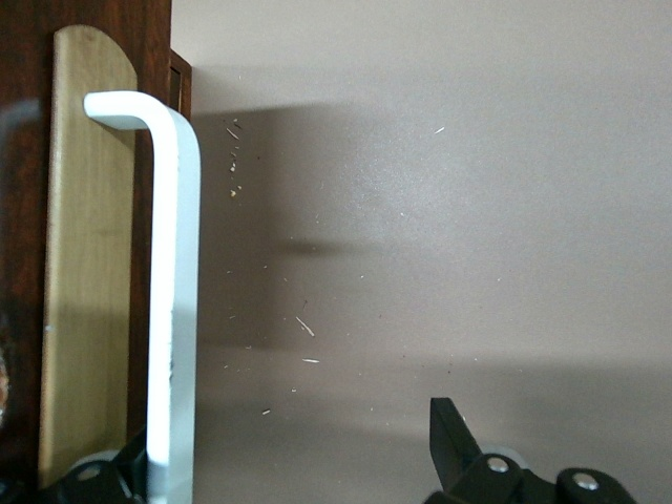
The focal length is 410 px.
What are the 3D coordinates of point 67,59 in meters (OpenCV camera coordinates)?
(-0.078, -0.056, 0.115)

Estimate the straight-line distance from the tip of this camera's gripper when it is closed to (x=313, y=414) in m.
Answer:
0.111

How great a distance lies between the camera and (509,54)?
23.9 cm

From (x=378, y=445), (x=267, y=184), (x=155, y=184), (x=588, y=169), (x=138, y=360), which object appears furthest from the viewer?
(x=267, y=184)

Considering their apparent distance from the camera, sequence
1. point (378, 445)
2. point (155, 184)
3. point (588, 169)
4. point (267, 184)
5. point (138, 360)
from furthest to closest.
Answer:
point (267, 184)
point (378, 445)
point (588, 169)
point (138, 360)
point (155, 184)

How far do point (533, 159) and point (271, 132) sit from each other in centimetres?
16.6

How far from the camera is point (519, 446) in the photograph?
23.6 centimetres

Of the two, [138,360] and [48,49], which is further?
[138,360]

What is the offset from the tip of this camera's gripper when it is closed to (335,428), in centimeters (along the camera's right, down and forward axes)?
(0.8, 5.0, 9.9)

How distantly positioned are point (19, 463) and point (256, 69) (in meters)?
0.253

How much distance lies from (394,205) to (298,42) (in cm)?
12.9

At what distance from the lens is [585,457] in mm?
227

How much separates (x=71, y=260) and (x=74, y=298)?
1.1cm

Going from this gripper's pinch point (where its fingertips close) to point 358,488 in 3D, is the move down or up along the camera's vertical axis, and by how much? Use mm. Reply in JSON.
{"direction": "down", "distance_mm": 86}

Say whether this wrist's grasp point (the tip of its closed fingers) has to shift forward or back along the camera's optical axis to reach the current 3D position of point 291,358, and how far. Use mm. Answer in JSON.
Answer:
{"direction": "forward", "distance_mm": 107}

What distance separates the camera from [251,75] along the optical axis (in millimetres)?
280

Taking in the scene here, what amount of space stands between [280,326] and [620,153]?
0.743 feet

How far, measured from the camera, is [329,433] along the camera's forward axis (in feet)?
0.867

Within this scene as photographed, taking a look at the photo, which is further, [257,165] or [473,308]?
[257,165]

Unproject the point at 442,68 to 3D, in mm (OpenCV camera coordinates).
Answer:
(63, -115, 248)

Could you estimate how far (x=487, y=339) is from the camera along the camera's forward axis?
24.1 centimetres

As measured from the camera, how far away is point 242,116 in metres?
0.281

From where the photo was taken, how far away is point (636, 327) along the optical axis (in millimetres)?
222

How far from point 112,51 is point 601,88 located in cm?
24.3

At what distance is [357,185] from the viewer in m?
0.261

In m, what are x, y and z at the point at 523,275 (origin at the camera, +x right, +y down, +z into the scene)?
(0.107, 0.011, 0.236)

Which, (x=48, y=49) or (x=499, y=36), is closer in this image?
(x=48, y=49)
